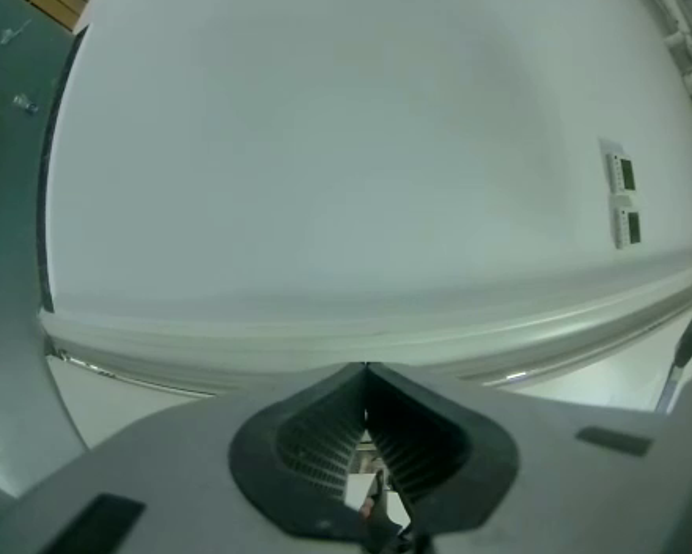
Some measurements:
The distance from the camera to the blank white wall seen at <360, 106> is 289mm.
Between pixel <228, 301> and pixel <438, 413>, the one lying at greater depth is pixel <228, 301>.
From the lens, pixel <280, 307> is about 353mm away.
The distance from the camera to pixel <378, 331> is 339mm.
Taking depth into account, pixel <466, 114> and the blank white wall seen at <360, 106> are 163mm apart.
